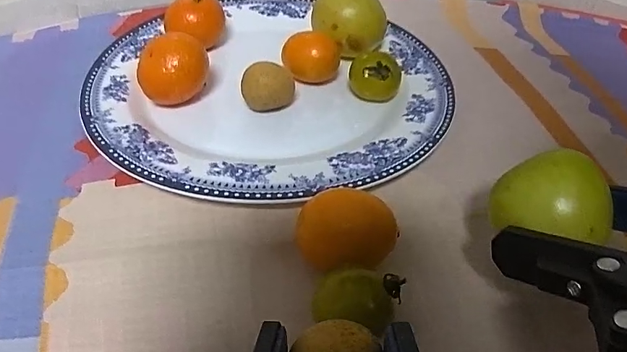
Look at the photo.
Hey, how wide's the green tomato at [374, 75] in cm? Answer: 3 centimetres.
What's the camera's distance to the green tomato at [374, 75] in cm? Answer: 23 centimetres.
